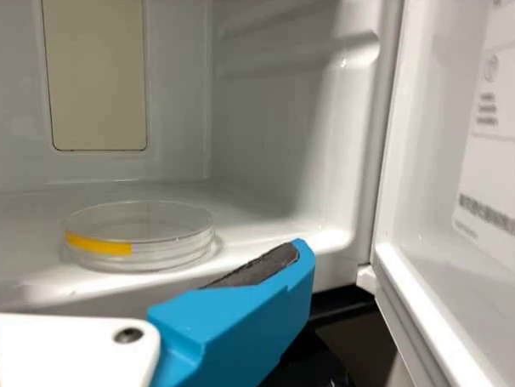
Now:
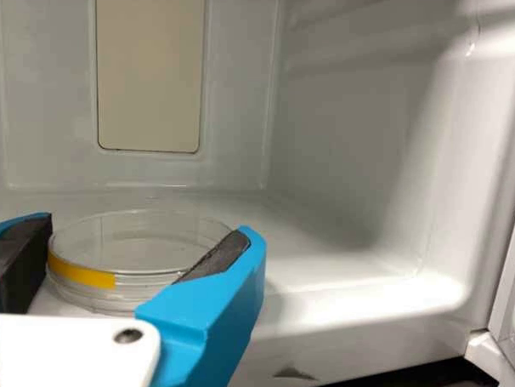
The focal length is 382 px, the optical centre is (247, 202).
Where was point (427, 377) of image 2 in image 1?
[330, 300]
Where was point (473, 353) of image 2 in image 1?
[361, 280]
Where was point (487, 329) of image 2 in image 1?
[369, 263]
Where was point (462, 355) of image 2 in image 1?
[354, 283]
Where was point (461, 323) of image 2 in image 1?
[350, 260]
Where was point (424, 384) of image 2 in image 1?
[328, 304]
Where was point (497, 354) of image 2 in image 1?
[375, 277]
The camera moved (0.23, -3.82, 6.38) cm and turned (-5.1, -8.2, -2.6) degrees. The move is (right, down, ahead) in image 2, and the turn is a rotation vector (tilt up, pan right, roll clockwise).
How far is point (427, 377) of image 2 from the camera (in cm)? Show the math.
Match in image 1: (330, 300)
Lens distortion: small
With the camera's turn undone = (330, 300) rotated by (5.1, 8.2, 2.6) degrees = (383, 273)
Disparity in y = 273 - 377 = -104 px
Pixels from centre = 273 - 202 = 71 px
Depth = (focal length * move down - pixels from centre * move ahead) / disparity = (382 * (-3.82) - 71 * 6.38) / (-104) = (-1459.24 - 452.98) / (-104) = -1912.22 / (-104) = 18.4 cm
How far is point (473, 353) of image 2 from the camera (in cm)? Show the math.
Match in image 1: (361, 280)
Lens distortion: small
With the camera's turn undone = (361, 280) rotated by (5.1, 8.2, 2.6) degrees = (418, 255)
Disparity in y = 255 - 353 = -98 px
Pixels from centre = 255 - 202 = 53 px
Depth = (focal length * move down - pixels from centre * move ahead) / disparity = (382 * (-3.82) - 53 * 6.38) / (-98) = (-1459.24 - 338.14) / (-98) = -1797.38 / (-98) = 18.3 cm
